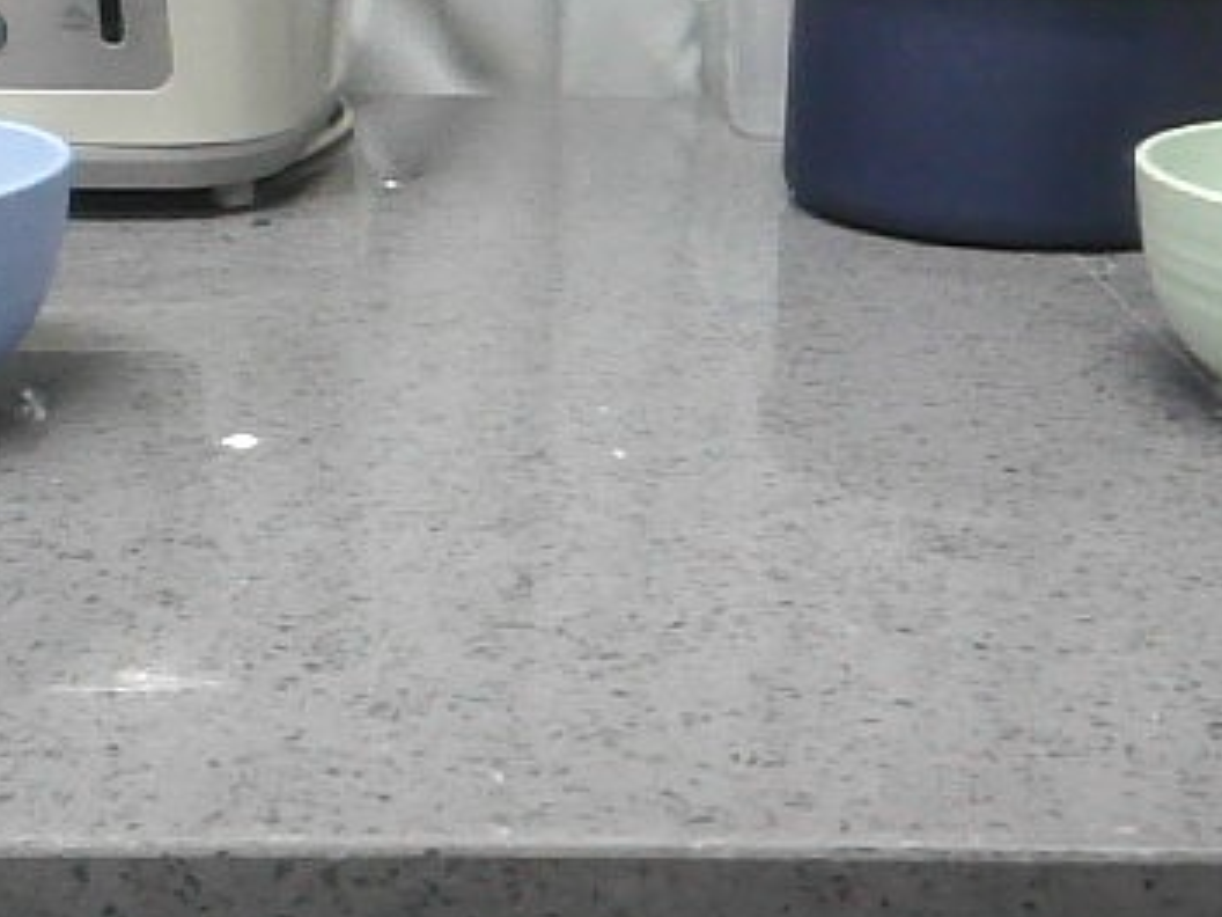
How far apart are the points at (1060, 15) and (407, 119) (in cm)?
46.0
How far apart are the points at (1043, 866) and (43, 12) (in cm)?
44.9
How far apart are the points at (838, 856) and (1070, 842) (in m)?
0.03
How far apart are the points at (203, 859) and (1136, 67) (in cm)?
40.9
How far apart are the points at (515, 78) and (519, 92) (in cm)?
0.7
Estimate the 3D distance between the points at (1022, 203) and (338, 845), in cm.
37.3
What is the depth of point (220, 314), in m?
0.59
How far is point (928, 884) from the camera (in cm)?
24.5
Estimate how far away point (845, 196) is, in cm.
56.7
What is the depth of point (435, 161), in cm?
89.4
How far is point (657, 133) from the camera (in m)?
0.83
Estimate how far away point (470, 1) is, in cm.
85.4
